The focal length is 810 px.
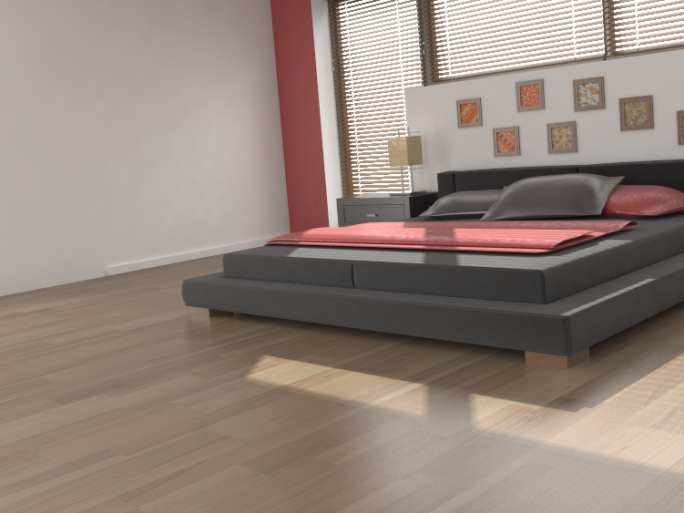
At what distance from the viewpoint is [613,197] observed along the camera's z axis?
175 inches

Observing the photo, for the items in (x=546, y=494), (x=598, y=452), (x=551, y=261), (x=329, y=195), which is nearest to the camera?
(x=546, y=494)

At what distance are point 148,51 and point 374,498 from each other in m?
5.04

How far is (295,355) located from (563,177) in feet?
7.09

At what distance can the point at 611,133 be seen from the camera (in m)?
5.07

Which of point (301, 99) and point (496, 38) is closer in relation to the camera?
point (496, 38)

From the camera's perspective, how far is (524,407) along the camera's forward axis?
2435 millimetres

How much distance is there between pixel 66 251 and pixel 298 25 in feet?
9.11

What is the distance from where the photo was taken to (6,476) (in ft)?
7.14

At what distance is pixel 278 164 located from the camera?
720 cm

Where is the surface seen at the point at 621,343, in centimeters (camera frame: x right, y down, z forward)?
(103, 32, 305)

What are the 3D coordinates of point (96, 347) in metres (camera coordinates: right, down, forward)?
(-1.12, 0.41, 3.64)

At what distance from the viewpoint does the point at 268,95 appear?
7082 millimetres

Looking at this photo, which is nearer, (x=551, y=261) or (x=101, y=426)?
(x=101, y=426)

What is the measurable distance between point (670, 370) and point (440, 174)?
3231mm

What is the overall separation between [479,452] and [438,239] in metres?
1.70

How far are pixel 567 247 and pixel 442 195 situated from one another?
2.37 meters

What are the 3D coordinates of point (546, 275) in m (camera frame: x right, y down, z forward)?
(0.73, 0.07, 2.95)

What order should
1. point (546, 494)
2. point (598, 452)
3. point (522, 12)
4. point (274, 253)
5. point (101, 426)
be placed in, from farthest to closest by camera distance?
point (522, 12)
point (274, 253)
point (101, 426)
point (598, 452)
point (546, 494)

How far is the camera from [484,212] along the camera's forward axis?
4.89 m

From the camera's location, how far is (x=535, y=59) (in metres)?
5.63

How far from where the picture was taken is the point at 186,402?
8.93 feet

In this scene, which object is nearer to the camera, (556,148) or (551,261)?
(551,261)
